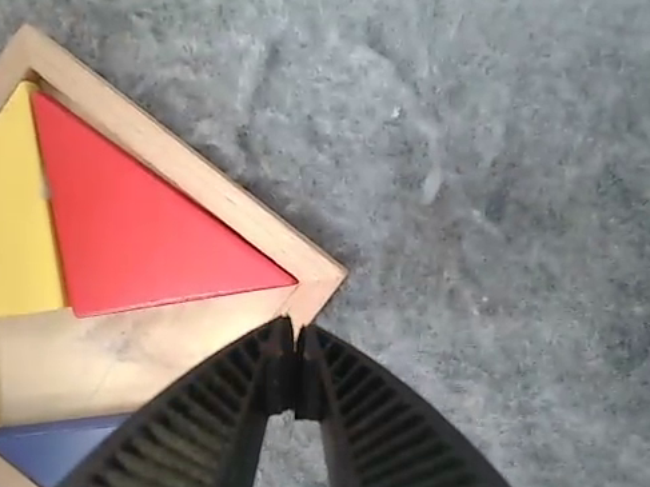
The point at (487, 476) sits 86 mm from the camera.
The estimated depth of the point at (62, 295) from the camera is 184 mm.
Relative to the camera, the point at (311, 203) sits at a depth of 182 mm.
